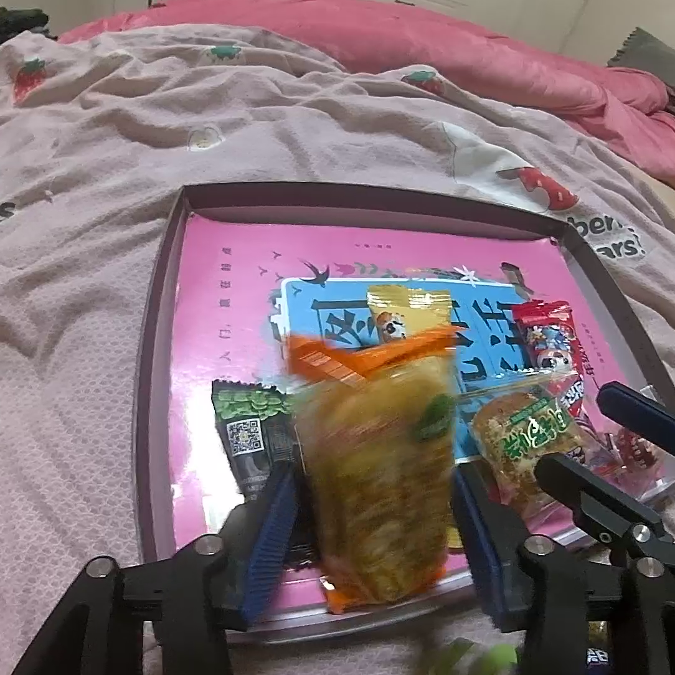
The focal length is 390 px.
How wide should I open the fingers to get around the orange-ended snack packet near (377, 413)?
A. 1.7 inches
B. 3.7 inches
A
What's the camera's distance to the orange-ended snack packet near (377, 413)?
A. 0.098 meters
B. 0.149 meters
A
